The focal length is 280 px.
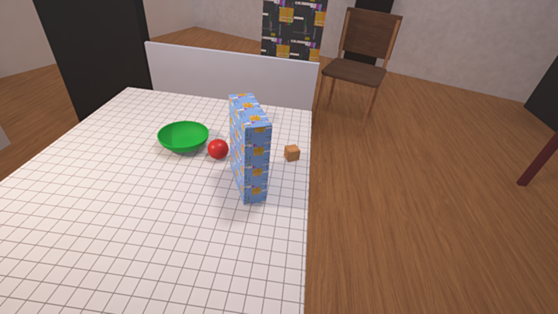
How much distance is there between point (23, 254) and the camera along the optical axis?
55.7cm

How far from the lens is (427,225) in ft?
5.278

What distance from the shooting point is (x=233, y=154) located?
738mm

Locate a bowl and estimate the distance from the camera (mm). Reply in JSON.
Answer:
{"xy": [183, 136], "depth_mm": 916}

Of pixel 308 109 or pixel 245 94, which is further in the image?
pixel 308 109

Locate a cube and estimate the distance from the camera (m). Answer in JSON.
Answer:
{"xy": [291, 152], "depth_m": 0.845}

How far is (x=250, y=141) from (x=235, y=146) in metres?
0.119

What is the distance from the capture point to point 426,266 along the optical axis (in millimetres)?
1395

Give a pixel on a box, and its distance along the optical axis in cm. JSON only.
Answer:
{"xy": [249, 147], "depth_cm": 60.5}

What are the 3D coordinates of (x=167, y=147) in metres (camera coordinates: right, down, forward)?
(-0.320, -0.026, 0.813)

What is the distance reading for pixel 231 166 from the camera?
2.605 feet

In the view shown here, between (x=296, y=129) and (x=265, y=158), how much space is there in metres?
0.405

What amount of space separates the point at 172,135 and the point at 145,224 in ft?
1.131

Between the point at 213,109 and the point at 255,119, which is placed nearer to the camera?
the point at 255,119

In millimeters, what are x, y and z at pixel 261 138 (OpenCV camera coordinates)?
(-38, -39, 602)

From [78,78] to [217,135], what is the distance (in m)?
1.379

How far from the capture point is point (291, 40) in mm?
1840

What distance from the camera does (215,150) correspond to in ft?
2.650

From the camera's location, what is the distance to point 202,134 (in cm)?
91.1

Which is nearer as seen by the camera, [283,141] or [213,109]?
[283,141]
